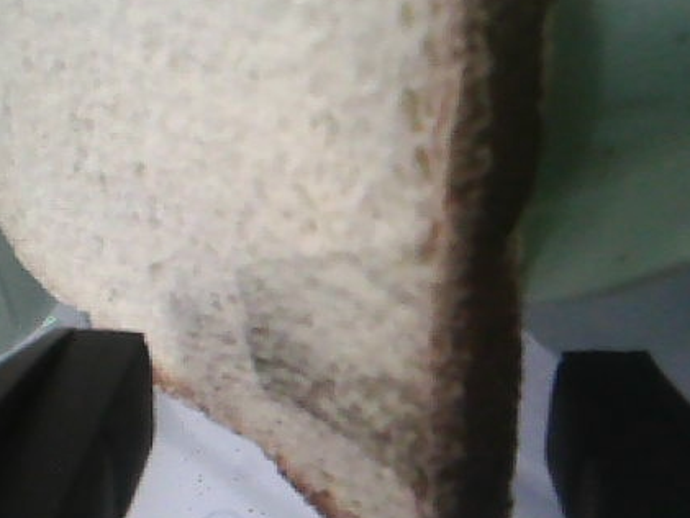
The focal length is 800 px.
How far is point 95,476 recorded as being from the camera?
0.292ft

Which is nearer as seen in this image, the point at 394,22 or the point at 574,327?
the point at 394,22

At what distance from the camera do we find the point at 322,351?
11.4 centimetres

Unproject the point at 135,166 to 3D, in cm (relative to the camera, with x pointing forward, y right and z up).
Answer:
(13.2, -3.4, 1.5)

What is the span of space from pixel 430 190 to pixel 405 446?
0.123 feet

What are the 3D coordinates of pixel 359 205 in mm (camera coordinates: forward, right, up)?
(97, 2, 6)

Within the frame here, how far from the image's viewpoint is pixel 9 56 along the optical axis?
0.482ft

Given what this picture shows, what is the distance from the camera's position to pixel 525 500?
0.561ft

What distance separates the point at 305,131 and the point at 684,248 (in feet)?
0.15

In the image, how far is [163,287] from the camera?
142 mm

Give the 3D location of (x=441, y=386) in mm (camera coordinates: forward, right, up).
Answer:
(99, 12, -16)

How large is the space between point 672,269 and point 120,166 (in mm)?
89

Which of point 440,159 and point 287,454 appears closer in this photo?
point 440,159

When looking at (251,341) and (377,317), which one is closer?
(377,317)

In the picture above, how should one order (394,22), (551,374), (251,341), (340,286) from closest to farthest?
(394,22) < (340,286) < (251,341) < (551,374)

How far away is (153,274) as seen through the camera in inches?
5.60

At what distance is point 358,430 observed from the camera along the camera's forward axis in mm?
114

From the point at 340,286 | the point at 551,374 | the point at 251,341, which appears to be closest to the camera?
the point at 340,286

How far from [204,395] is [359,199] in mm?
64

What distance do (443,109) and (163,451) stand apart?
25.7 cm

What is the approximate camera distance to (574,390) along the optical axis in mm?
102

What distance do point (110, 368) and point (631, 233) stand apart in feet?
0.21

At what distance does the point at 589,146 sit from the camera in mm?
107
